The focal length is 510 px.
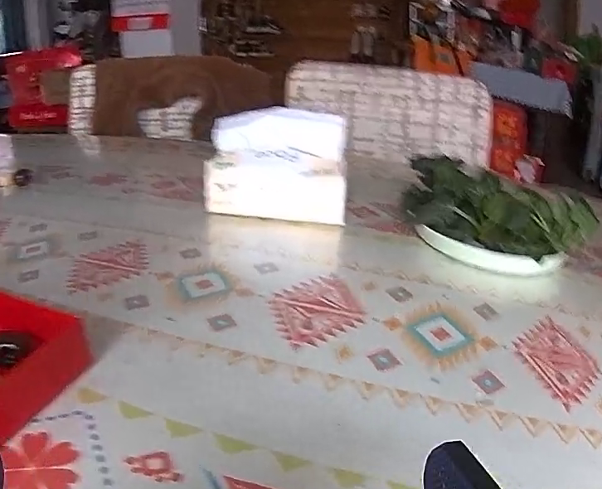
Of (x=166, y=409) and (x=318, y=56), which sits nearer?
(x=166, y=409)

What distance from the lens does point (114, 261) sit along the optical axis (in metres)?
0.426

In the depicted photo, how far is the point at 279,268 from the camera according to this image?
1.402ft

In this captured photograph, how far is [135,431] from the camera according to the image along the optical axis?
248 millimetres

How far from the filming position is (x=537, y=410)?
28.1 cm

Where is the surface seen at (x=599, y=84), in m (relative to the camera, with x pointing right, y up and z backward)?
(2.363, 1.272, -3.353)

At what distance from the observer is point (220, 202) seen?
0.516 meters

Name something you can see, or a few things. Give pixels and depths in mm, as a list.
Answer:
- white tissue box (277, 180): 501 mm
- red tray (47, 362): 251 mm

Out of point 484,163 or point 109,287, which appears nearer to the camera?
point 109,287

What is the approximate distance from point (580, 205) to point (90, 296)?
17.69 inches

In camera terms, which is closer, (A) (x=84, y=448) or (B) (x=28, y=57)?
(A) (x=84, y=448)

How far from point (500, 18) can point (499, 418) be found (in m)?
3.163

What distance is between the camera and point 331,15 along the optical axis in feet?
12.544

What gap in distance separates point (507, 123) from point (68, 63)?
7.858 feet

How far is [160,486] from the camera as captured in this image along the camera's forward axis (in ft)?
0.710

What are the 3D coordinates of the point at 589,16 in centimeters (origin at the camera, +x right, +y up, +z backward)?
(278.2, 215.3, -388.2)

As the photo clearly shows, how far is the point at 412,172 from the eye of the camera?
0.717 meters

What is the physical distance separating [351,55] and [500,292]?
132.10 inches
